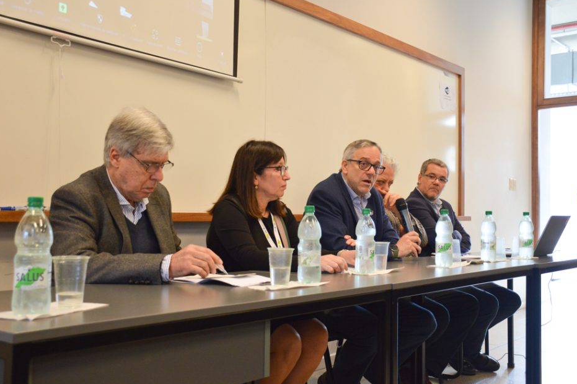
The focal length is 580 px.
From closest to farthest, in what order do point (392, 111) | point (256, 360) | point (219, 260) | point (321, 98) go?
point (256, 360)
point (219, 260)
point (321, 98)
point (392, 111)

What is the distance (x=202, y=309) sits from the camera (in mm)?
1217

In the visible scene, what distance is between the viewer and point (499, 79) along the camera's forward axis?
5.93 m

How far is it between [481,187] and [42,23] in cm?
443

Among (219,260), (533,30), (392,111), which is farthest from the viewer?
(533,30)

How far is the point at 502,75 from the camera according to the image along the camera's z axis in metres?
6.00

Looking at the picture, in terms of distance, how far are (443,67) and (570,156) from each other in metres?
3.19

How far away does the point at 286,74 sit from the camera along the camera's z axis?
135 inches

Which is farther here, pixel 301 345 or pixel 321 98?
pixel 321 98

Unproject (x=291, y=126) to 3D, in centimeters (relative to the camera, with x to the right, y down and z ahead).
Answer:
(2, -39, 346)

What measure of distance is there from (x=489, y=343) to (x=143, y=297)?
330 cm

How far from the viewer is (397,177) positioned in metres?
4.41

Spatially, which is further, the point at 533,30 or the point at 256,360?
the point at 533,30

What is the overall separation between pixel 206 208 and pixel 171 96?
1.94ft

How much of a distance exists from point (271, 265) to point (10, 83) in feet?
4.36

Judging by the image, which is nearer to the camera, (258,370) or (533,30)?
(258,370)

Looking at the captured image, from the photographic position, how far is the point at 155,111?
2.71m

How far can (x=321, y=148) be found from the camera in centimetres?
368

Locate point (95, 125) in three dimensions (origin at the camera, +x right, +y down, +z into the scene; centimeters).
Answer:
(-82, -28, 248)

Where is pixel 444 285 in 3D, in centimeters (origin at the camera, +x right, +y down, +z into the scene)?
(53, 32, 198)

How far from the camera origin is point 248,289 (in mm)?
1552

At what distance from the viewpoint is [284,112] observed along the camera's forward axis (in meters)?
3.42

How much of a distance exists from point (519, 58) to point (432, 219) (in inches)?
144
